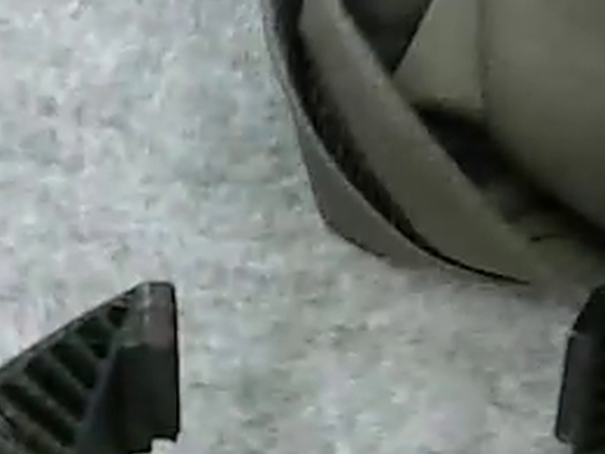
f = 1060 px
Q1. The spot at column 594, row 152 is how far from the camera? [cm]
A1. The depth is 11.6cm.

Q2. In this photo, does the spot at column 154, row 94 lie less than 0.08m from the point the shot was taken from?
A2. Nope.

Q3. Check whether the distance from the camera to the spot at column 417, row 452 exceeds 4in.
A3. Yep.

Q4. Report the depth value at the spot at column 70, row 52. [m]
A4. 0.146m or so.

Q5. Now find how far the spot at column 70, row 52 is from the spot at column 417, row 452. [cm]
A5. Just about 7.9cm.

